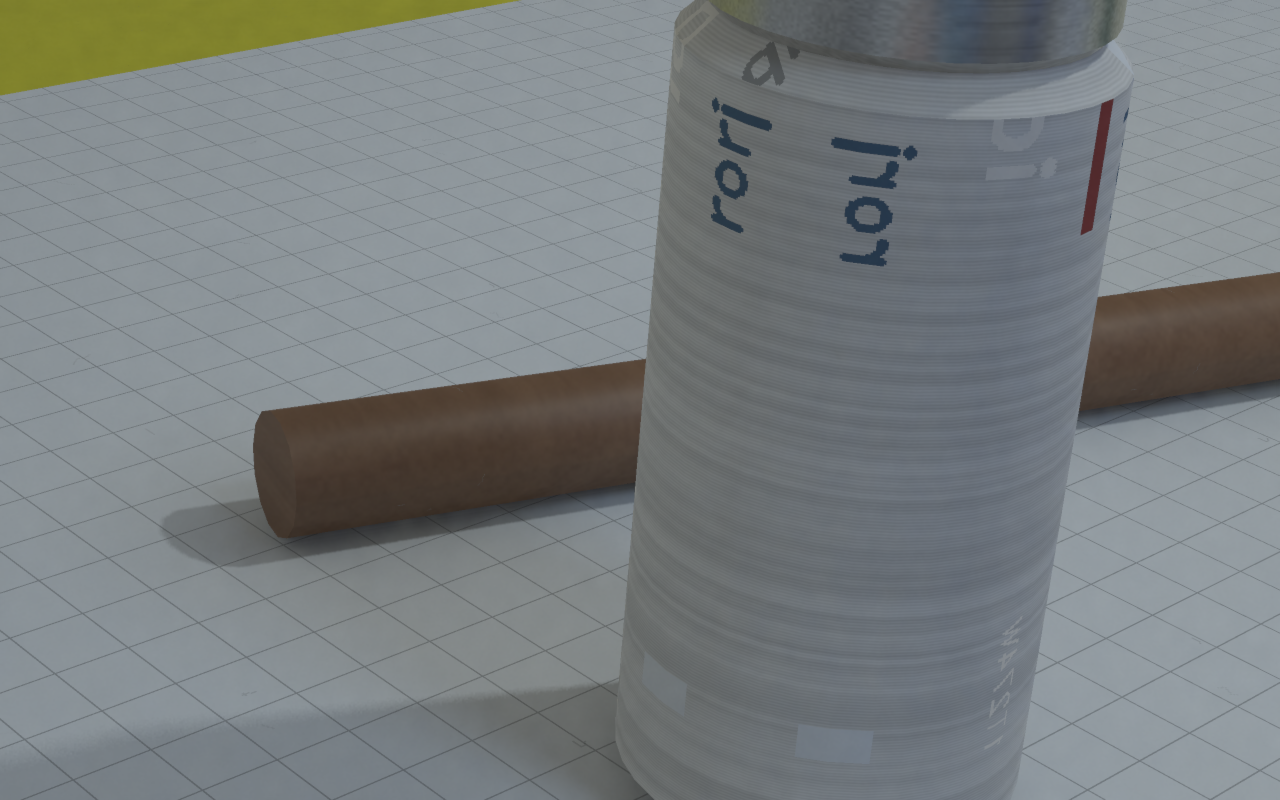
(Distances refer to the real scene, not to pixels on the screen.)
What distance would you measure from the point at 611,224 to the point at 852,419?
29.6 centimetres

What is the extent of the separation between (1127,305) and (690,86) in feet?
0.732

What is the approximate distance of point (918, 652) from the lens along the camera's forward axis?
37.7 cm

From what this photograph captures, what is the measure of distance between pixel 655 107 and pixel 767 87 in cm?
39.4

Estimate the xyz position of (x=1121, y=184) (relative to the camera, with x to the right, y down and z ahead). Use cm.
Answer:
(13.5, -6.1, 70.8)

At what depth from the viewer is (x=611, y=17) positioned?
0.818m

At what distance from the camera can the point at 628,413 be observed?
0.499 meters

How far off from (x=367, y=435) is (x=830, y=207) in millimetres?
154

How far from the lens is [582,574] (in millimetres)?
481

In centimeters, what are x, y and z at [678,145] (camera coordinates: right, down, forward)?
(0.6, -3.7, 36.7)

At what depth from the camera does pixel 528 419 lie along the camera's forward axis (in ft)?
1.609

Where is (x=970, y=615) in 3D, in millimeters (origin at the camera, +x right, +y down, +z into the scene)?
(50, 32, 378)

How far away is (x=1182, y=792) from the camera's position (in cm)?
42.8

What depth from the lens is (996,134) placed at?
1.125ft

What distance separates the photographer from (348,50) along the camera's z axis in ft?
2.511

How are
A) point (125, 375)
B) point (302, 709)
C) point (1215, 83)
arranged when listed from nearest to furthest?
1. point (302, 709)
2. point (125, 375)
3. point (1215, 83)

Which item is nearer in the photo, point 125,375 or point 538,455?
point 538,455

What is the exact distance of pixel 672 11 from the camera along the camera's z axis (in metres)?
0.830

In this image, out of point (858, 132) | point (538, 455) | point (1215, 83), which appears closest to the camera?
point (858, 132)

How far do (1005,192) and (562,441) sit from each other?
16.4 centimetres

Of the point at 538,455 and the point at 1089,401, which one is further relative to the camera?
the point at 1089,401

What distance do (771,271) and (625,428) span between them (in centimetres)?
14.7

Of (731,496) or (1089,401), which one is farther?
(1089,401)
